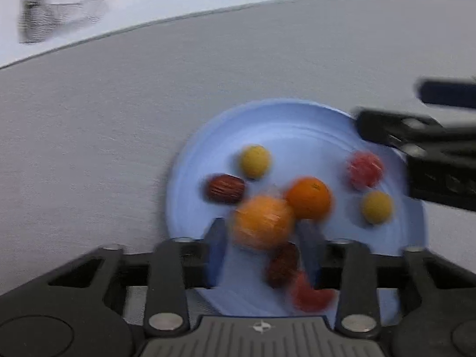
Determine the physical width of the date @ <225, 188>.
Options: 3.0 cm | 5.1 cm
3.0 cm

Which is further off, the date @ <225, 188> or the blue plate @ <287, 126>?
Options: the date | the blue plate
the blue plate

